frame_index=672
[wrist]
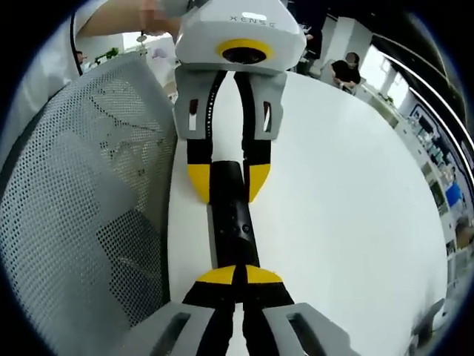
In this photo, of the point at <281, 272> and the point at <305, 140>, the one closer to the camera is the point at <281, 272>.
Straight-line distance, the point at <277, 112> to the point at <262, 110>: fourteen millimetres.
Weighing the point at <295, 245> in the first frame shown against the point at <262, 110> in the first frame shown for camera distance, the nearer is the point at <262, 110> in the first frame shown.
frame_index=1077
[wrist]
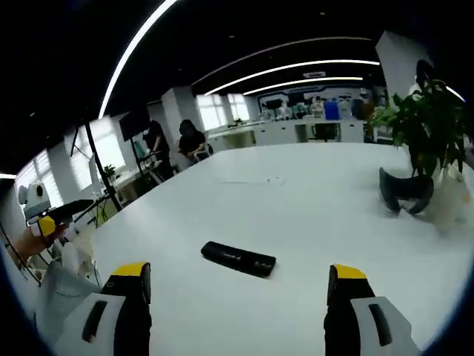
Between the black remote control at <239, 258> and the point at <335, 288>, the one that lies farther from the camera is the black remote control at <239, 258>.
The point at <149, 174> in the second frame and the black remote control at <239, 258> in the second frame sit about two thousand one hundred sixty-two millimetres from each other.
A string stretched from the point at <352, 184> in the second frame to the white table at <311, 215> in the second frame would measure two hundred one millimetres.
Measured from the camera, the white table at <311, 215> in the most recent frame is three hundred twenty-one millimetres away.
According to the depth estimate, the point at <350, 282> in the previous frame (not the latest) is one hundred thirty millimetres from the camera.
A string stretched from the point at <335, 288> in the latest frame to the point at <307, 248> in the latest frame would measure one hundred ninety-eight millimetres.
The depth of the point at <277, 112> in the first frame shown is one hundred nineteen millimetres.
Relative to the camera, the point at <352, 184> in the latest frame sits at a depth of three hundred seventy-six millimetres.
